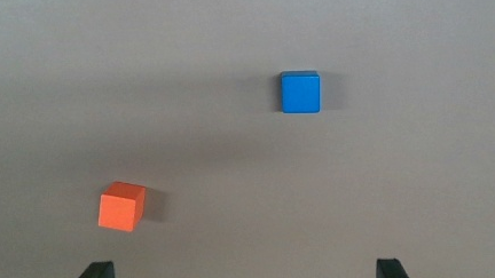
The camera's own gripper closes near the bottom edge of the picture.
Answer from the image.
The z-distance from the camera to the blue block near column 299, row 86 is 57.8 centimeters.
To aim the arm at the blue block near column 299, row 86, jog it 4.6 centimeters to the right and 3.7 centimeters up.
